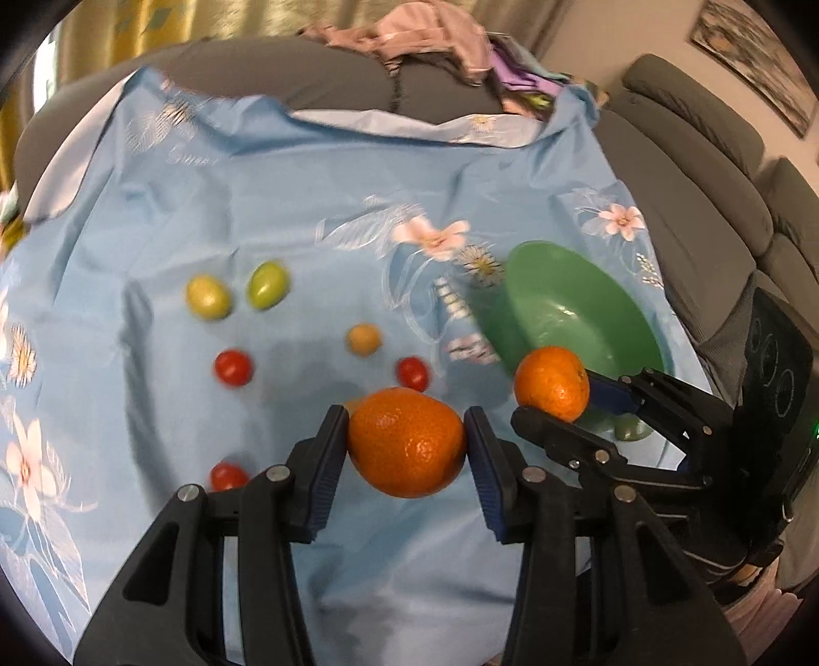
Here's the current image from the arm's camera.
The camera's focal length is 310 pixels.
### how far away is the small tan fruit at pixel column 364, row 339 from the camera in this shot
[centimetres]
approximately 24.5 centimetres

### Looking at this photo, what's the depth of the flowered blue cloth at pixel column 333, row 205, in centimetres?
approximately 35.5 centimetres

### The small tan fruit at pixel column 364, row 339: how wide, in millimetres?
approximately 29 millimetres

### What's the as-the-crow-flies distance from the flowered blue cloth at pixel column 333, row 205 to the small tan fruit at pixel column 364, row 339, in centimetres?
approximately 20.4 centimetres

